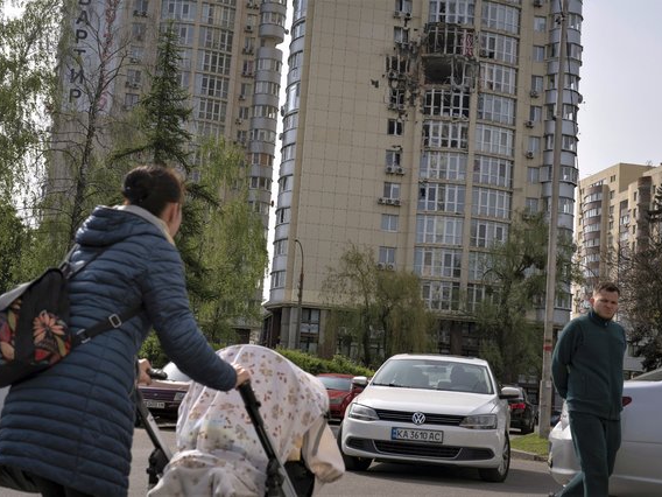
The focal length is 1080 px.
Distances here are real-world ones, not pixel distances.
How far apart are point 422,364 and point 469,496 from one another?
345 centimetres

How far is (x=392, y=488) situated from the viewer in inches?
460

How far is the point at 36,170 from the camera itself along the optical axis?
37325 millimetres

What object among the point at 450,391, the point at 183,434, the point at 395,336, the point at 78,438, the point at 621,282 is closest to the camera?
the point at 78,438

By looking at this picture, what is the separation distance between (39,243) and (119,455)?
34.4m

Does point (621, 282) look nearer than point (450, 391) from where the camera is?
No

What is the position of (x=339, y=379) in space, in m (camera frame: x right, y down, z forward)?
(0.27, 4.12, 34.07)

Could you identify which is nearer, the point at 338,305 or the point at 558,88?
the point at 558,88

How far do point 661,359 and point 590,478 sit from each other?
165ft

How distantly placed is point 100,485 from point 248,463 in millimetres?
1473

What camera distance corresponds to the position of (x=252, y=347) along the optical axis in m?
5.71

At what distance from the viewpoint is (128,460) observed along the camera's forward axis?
3733mm

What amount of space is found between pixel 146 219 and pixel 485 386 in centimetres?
1081

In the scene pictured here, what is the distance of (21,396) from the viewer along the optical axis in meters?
3.61

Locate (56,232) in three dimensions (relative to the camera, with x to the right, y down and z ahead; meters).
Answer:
(-9.19, -0.53, 36.15)

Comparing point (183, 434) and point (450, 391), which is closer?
point (183, 434)

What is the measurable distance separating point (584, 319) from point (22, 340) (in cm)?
567

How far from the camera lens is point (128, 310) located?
3.76 m

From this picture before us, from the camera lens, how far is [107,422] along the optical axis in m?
3.61

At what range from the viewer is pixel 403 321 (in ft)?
215

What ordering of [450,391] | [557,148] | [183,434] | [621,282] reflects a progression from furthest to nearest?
[621,282] > [557,148] > [450,391] > [183,434]

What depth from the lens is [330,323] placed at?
2690 inches

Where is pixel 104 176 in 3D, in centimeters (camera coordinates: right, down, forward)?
(-763, -241, 3638)
